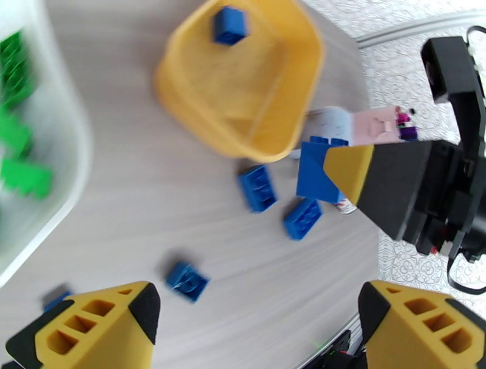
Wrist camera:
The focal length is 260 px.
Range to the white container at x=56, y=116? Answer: 161 mm
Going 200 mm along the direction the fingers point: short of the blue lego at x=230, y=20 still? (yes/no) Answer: yes
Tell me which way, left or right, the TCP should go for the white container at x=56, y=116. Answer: left
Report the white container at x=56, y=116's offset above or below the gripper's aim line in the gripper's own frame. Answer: up by 58 mm
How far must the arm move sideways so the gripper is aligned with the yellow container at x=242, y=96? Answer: left by 12 mm
